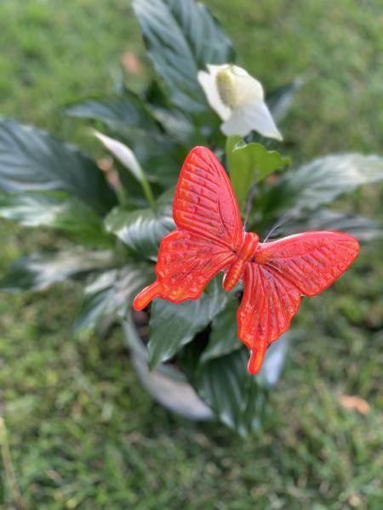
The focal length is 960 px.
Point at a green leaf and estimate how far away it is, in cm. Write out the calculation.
Location: (115, 111)
Edges: (66, 106), (152, 117)
Size in pixels = √((152 − 66)² + (117 − 106)²) = 87 px
Actual size ≈ 8.0 cm
Distance from the camera = focal length × actual size / size in pixels = 960 × 8.0 / 87 = 88.3 cm
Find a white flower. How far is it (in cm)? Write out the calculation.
Location: (237, 100)
Edges: (207, 65), (277, 139)
Size in pixels = √((277 − 207)² + (139 − 65)²) = 102 px
Actual size ≈ 7.5 cm
Distance from the camera = focal length × actual size / size in pixels = 960 × 7.5 / 102 = 70.6 cm
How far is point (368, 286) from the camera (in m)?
1.087
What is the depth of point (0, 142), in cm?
85.8
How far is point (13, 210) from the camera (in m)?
0.806
